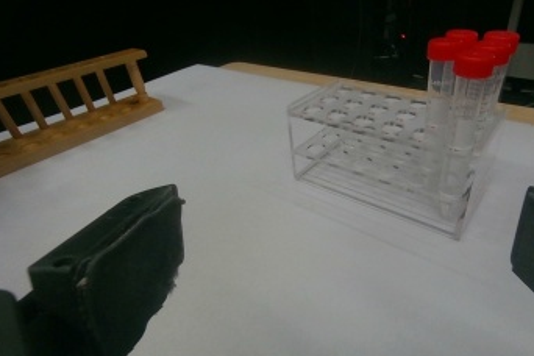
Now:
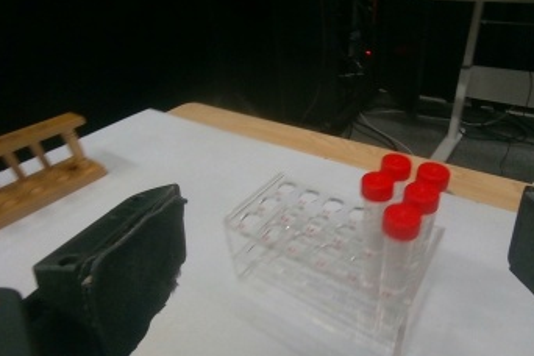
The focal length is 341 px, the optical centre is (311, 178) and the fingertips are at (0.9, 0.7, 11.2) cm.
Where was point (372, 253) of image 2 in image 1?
[437, 126]
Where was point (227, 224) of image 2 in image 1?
[290, 112]
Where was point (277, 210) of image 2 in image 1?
[337, 104]
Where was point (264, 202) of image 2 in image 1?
[324, 99]
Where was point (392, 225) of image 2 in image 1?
[466, 62]
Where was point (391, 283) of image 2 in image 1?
[457, 141]
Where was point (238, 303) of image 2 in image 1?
[296, 195]
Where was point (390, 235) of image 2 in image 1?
[461, 75]
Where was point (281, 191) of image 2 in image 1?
[339, 92]
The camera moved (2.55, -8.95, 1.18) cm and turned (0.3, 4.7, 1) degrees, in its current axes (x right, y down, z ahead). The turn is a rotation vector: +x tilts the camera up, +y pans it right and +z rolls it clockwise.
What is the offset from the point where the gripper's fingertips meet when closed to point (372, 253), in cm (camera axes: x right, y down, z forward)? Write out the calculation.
Match in image 1: (437, 126)
Lens distortion: small
With the camera's turn undone = (437, 126) rotated by (-0.3, -4.7, -1) degrees = (405, 127)
Parallax in y = 127 - 253 = -126 px
Pixels from centre = 127 - 178 = -51 px
Depth = (focal length · move down - pixels from centre · move ahead) / parallax = (341 · (-8.95) - (-51) · 1.18) / (-126) = (-3051.95 - (-60.18)) / (-126) = -2991.77 / (-126) = 23.7 cm
Right of the camera = (x - centre x) · depth / focal length = (372 - 311) · 23.7 / 341 = 4.2 cm
Down from the camera = (y - centre y) · depth / focal length = (253 - 178) · 23.7 / 341 = 5.2 cm
Offset = (right, down, depth) - fingertips = (4.2, 5.2, 23.7) - (0.9, 0.7, 11.2) = (3.3, 4.5, 12.5) cm
Between the fingers? no
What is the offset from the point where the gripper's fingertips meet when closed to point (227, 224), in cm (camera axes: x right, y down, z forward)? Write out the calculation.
Match in image 1: (290, 112)
Lens distortion: small
With the camera's turn undone = (290, 112) rotated by (-0.3, -4.7, -1) degrees = (261, 114)
Parallax in y = 114 - 224 = -110 px
Pixels from centre = 114 - 178 = -64 px
Depth = (focal length · move down - pixels from centre · move ahead) / parallax = (341 · (-8.95) - (-64) · 1.18) / (-110) = (-3051.95 - (-75.52)) / (-110) = -2976.43 / (-110) = 27.1 cm
Right of the camera = (x - centre x) · depth / focal length = (227 - 311) · 27.1 / 341 = -6.7 cm
Down from the camera = (y - centre y) · depth / focal length = (224 - 178) · 27.1 / 341 = 3.7 cm
Offset = (right, down, depth) - fingertips = (-6.7, 3.7, 27.1) - (0.9, 0.7, 11.2) = (-7.6, 3.0, 15.9) cm
Between the fingers? no
